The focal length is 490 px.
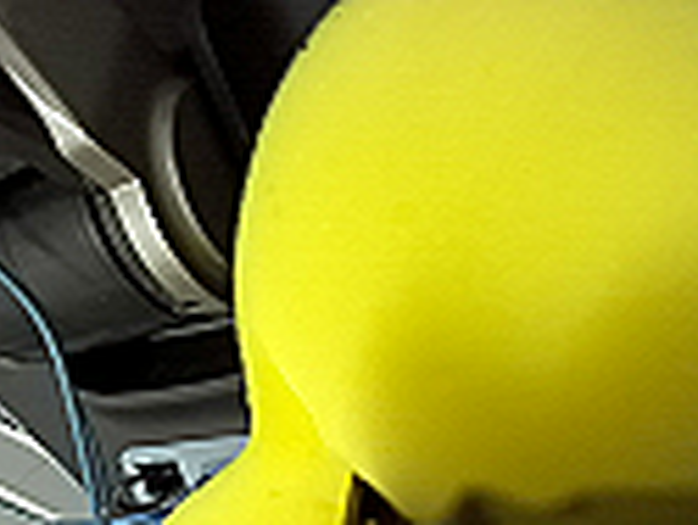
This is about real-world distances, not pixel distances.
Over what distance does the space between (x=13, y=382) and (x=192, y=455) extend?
166 mm

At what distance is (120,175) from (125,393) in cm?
18.5

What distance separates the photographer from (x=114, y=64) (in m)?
0.187

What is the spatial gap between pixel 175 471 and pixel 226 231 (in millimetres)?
226

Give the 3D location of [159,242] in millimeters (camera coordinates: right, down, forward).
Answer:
(-76, -8, 191)

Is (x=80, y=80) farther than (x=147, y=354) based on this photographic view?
No

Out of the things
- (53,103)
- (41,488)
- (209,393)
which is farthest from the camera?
(41,488)

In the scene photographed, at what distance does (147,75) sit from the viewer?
20.2 centimetres

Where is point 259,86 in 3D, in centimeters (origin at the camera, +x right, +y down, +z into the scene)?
(-4.5, -8.7, 24.1)

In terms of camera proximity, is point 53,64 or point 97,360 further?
point 97,360

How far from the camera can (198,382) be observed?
28.8 centimetres

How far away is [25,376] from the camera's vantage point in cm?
36.7

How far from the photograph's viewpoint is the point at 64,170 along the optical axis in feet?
0.577

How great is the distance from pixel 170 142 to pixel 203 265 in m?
0.052

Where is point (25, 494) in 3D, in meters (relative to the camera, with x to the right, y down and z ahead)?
(-0.589, 0.422, 0.846)

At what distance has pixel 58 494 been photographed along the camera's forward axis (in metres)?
0.856

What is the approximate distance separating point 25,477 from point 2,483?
0.119ft

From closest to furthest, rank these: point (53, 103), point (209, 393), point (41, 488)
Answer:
point (53, 103) → point (209, 393) → point (41, 488)

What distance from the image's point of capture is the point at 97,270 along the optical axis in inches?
7.96

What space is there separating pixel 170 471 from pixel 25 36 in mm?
300

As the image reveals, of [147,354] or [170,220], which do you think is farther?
[147,354]

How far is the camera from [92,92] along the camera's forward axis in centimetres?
17.5

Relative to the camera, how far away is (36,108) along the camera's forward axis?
16.4cm
